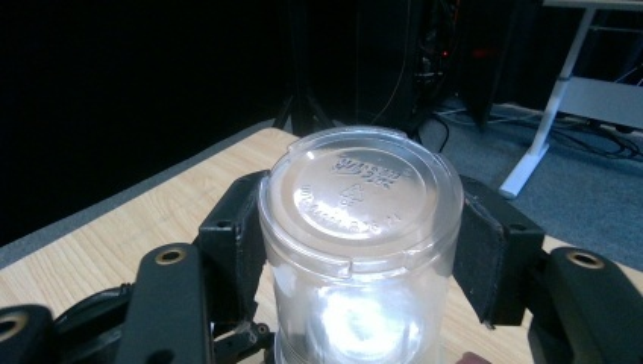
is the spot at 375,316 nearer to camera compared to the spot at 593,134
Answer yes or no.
yes

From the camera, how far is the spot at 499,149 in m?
1.62 m

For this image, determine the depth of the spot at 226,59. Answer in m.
1.30 m

